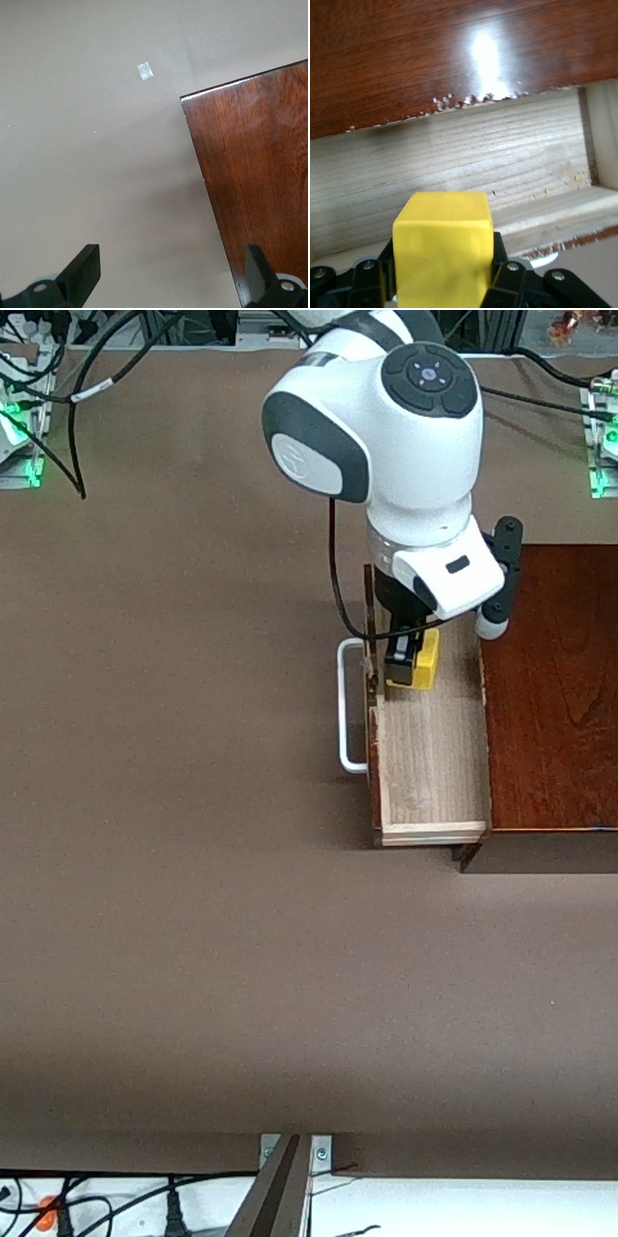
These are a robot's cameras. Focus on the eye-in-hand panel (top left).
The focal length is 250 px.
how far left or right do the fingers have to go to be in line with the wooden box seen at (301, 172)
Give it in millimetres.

It comes to 161 millimetres right.

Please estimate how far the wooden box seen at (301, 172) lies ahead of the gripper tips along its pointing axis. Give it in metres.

It's 0.170 metres.

